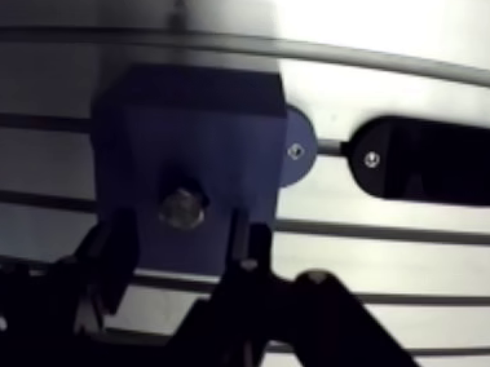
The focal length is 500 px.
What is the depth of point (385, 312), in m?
0.313
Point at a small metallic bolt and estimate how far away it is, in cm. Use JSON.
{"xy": [181, 209], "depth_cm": 18.6}
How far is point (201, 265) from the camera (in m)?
0.207
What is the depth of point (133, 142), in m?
0.184
